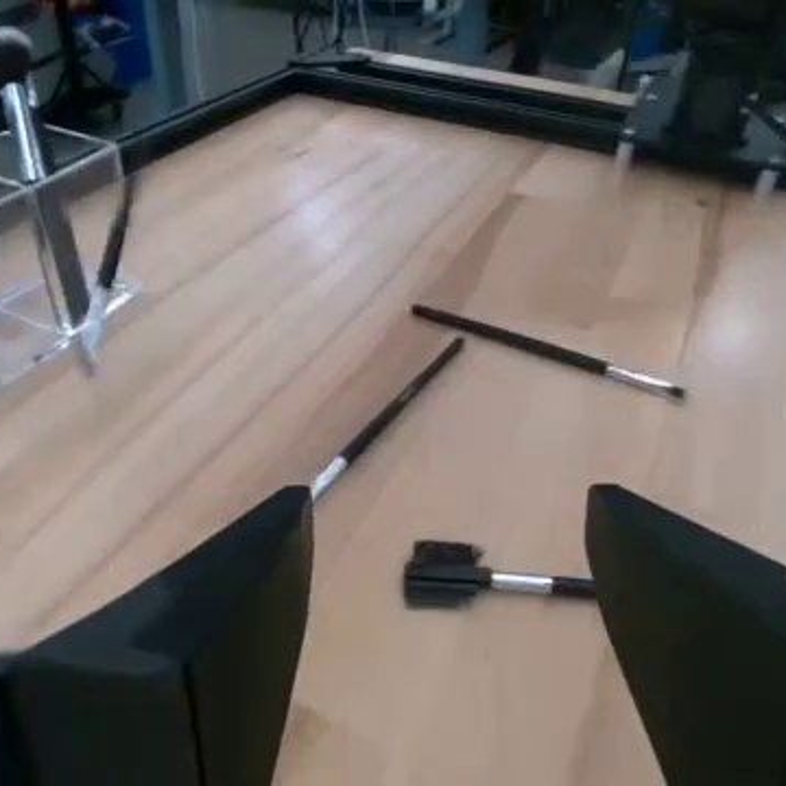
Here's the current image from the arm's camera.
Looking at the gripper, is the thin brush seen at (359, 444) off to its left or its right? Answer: Pretty sure it's left.
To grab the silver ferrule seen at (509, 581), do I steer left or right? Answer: Right for the silver ferrule seen at (509, 581).
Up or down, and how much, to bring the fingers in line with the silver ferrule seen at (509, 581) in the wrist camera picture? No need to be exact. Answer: Nudge it 3 inches down.
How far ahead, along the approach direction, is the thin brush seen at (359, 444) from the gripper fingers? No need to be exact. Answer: Roughly 7 inches.
